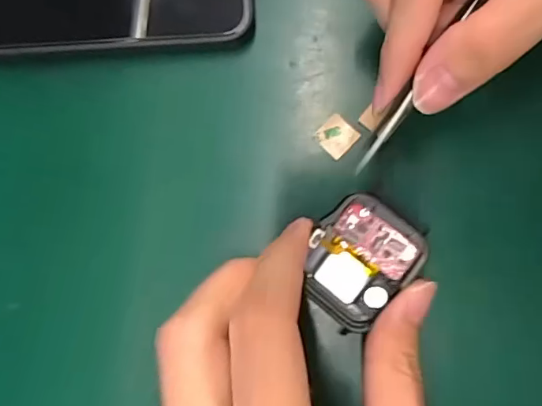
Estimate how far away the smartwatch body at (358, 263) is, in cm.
18.0
